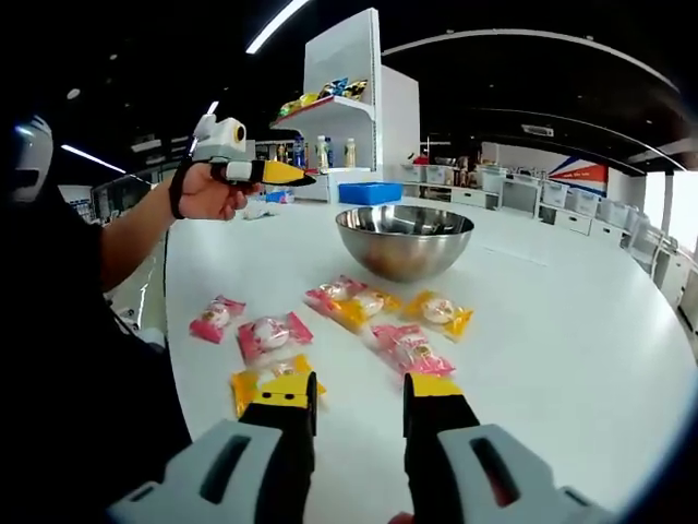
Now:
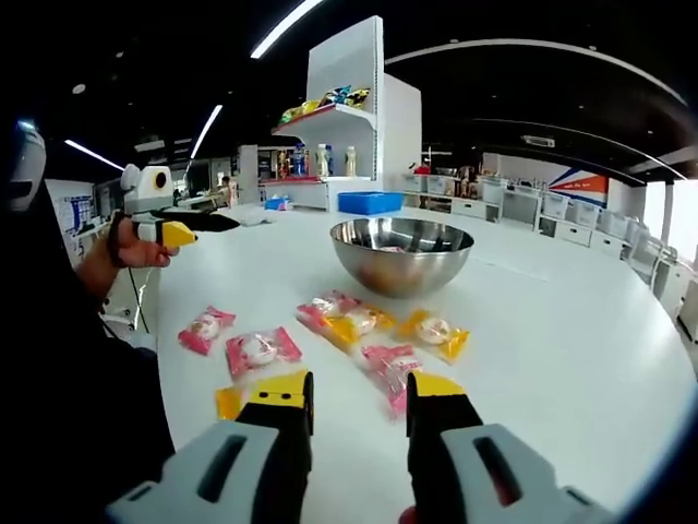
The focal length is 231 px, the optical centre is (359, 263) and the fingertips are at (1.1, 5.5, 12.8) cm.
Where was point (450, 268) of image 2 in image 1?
[452, 250]
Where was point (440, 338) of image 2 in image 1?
[444, 318]
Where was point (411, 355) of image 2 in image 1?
[418, 333]
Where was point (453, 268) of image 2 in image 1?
[454, 250]
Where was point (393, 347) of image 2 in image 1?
[400, 326]
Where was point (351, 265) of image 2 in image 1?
[357, 251]
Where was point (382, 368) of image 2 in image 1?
[391, 345]
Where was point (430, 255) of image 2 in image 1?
[433, 238]
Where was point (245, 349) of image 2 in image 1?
[258, 333]
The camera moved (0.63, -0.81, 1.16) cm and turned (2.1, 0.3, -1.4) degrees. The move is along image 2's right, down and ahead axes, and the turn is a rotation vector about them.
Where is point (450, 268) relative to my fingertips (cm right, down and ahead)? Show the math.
Match in image 1: (452, 250)
Lens distortion: small
With the camera's turn undone = (452, 250) rotated by (-2.1, -0.3, 1.4) degrees = (451, 261)
Shift in y = 261 - 268 = -7 px, too small to triangulate
Estimated depth ≈ 25.0 cm
Right of the camera ≈ 10.5 cm
Down from the camera ≈ 0.6 cm
From the fingertips = (right, down, depth) - fingertips = (10.5, 0.6, 25.0) - (1.1, 5.5, 12.8) = (9.4, -4.9, 12.2) cm
Between the fingers? no
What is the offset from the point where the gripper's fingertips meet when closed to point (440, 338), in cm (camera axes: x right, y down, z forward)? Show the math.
Match in image 1: (444, 318)
Lens distortion: too large to triangulate
Estimated depth ≈ 21.5 cm
Right of the camera ≈ 8.2 cm
Down from the camera ≈ 7.7 cm
From the fingertips = (right, down, depth) - fingertips = (8.2, 7.7, 21.5) - (1.1, 5.5, 12.8) = (7.1, 2.2, 8.7) cm
Between the fingers? no
